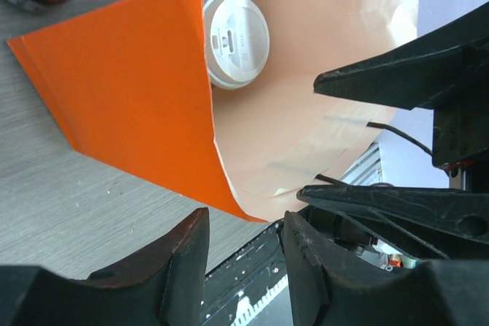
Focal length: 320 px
**Question:** left/right distance from the fingertips to the bag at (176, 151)
Use mm. A rough figure will do.
**Answer:** 37 millimetres left

**Question:** Depth reading at the white lid in mm? A rough figure will do.
**Answer:** 300 millimetres

**Question:** In order to align with the white lid, should the arm translate left or right?
**Answer:** Left

